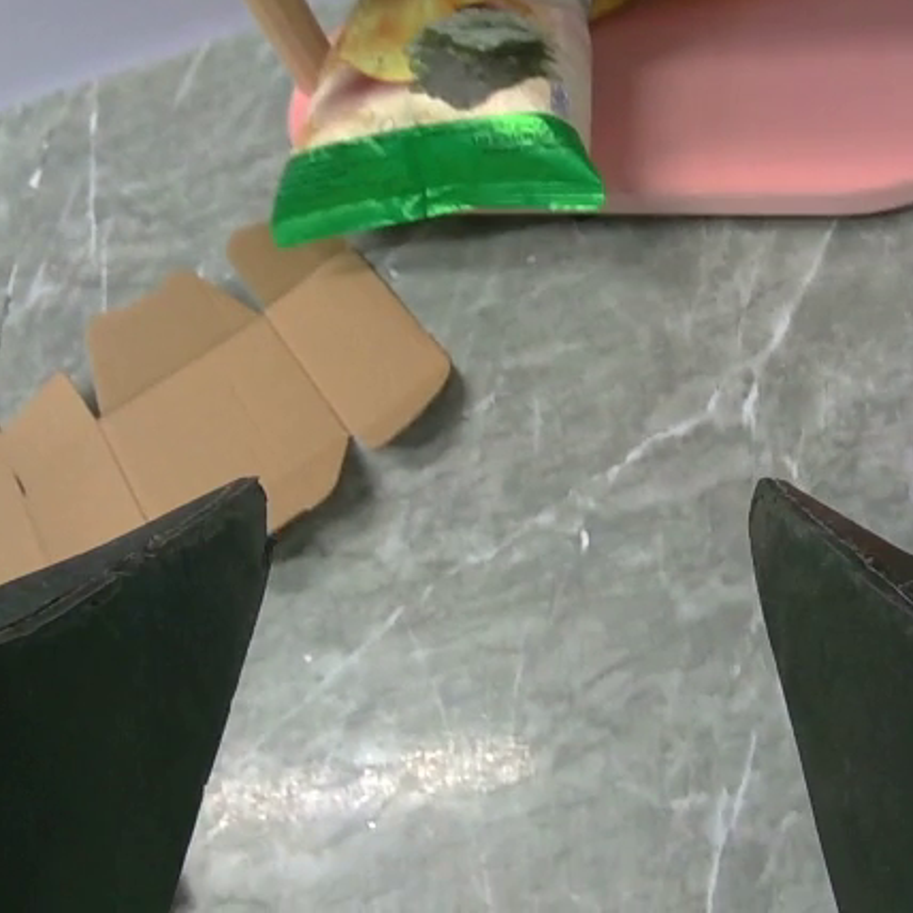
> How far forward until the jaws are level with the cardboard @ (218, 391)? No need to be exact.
roughly 8 inches
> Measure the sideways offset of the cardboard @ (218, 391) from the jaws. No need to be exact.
6 inches left
